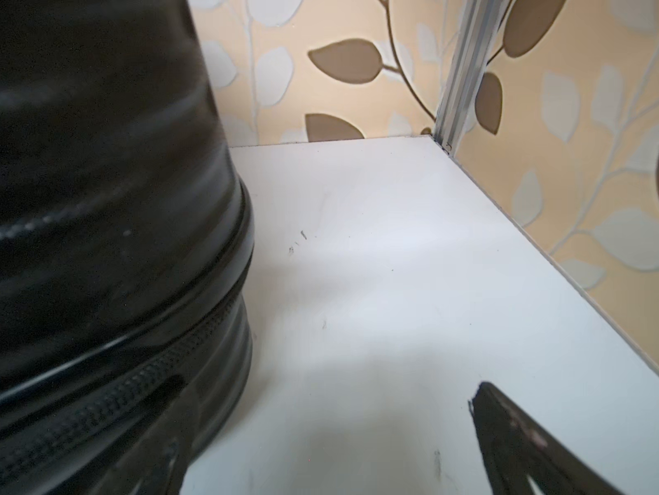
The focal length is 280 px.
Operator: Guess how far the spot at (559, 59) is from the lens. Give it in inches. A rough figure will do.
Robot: About 12in
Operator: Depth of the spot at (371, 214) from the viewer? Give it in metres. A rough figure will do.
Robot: About 0.31m
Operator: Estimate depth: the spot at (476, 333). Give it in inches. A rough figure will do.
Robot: About 8in
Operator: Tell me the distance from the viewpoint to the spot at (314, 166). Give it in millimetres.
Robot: About 390mm
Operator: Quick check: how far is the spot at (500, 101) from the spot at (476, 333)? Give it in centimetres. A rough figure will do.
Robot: About 33cm
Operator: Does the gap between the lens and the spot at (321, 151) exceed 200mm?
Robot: Yes
